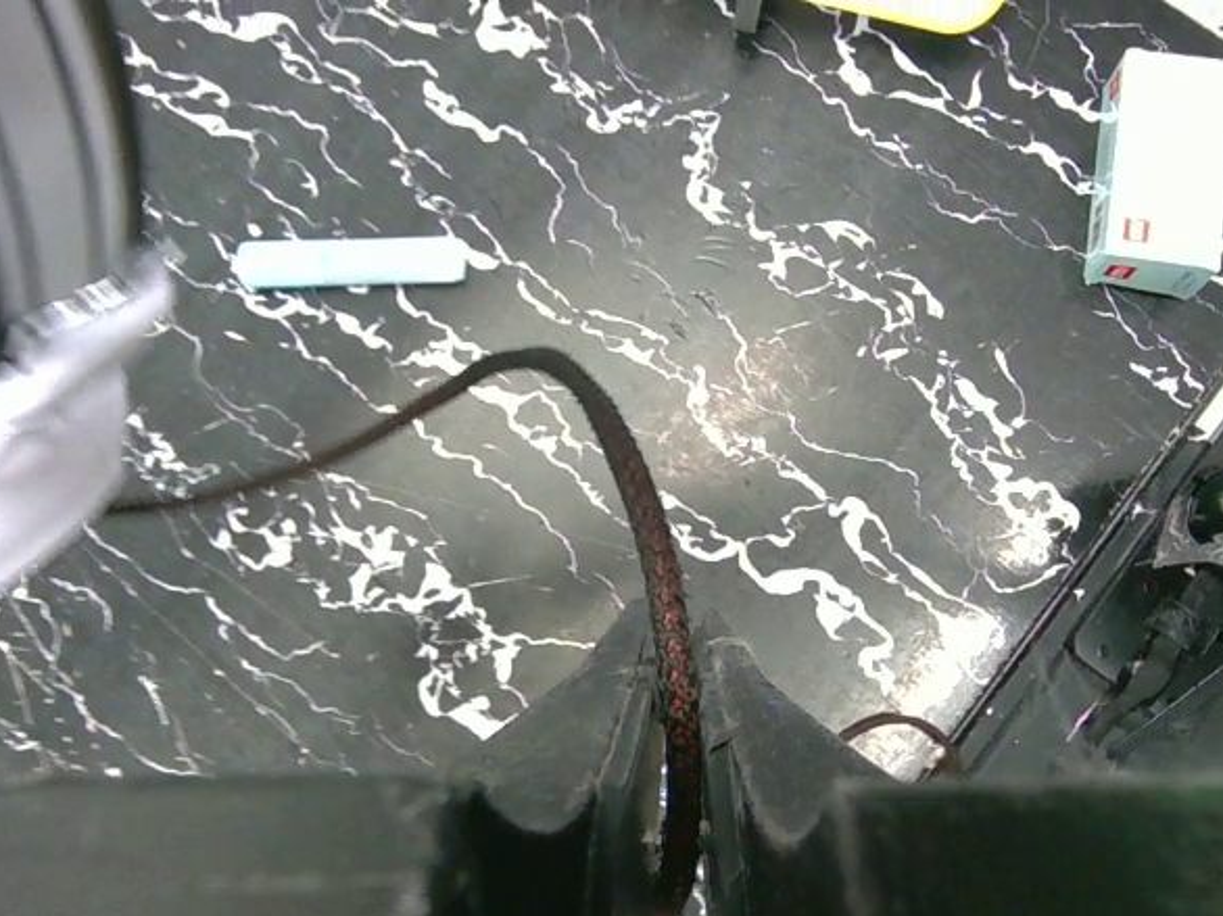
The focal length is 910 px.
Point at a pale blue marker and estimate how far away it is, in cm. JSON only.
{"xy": [382, 259], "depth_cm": 46.5}
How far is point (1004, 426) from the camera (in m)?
0.456
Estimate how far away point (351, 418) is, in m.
0.465
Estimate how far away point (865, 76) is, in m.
0.487
